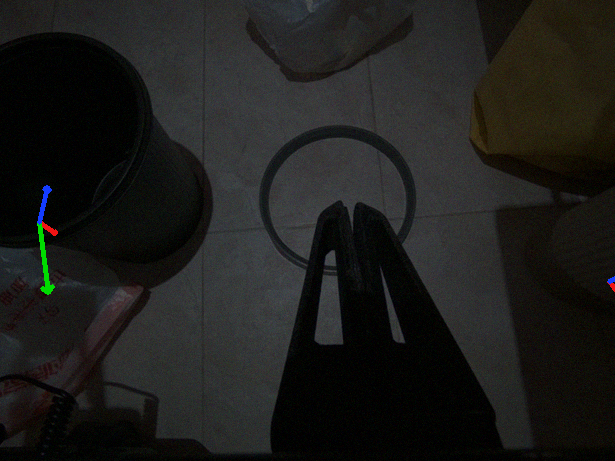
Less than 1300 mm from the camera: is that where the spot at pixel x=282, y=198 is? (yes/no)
Yes
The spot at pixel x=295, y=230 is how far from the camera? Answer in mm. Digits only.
687
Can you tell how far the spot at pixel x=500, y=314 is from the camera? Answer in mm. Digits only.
629
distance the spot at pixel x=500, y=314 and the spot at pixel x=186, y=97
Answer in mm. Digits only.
654
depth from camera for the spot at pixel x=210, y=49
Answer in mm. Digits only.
774
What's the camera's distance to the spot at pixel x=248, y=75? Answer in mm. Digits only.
756
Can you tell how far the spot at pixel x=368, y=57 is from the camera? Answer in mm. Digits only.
746
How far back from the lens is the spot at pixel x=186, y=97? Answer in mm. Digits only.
758
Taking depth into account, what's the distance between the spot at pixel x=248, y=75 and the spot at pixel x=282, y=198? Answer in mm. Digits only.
243
